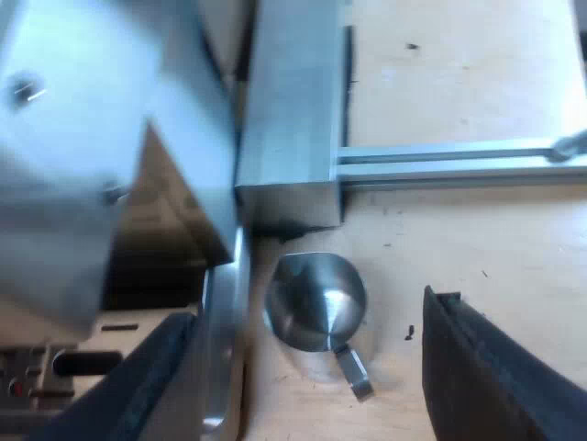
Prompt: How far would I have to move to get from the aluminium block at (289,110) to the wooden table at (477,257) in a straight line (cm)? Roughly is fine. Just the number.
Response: 20

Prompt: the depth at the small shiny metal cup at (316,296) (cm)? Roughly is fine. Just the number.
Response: 43

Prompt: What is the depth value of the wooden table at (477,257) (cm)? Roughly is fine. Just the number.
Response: 47

